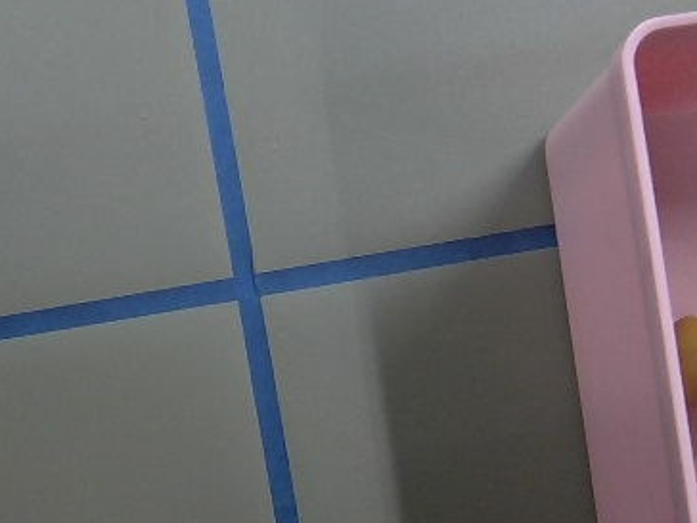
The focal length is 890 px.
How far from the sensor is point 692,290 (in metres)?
0.394

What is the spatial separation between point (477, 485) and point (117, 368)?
160 mm

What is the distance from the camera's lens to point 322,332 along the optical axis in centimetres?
37.8

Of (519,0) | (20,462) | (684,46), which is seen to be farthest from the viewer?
(519,0)

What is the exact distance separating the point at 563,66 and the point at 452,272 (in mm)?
101

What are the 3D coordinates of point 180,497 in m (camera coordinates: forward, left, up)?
(0.364, 0.070, -0.099)

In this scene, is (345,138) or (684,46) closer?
(684,46)

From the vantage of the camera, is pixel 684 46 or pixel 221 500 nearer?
pixel 684 46

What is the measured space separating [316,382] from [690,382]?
0.484 ft

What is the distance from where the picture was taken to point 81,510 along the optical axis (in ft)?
1.176

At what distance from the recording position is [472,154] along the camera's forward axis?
1.285ft

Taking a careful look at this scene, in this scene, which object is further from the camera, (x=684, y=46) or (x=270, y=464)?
(x=270, y=464)

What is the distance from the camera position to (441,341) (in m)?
0.383

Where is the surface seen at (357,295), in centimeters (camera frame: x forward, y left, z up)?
(38.1, -0.4, -1.5)

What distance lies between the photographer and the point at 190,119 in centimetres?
37.9

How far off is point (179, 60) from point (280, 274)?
0.330 feet

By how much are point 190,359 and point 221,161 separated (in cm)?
8.5

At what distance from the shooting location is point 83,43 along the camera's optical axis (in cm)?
37.6

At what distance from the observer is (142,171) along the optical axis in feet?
1.229

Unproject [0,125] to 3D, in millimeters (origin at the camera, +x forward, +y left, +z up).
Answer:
(369, 146, 58)

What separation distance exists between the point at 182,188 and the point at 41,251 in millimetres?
65

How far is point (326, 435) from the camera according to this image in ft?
1.226

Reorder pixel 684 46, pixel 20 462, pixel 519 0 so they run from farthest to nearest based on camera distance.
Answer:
pixel 519 0 → pixel 20 462 → pixel 684 46
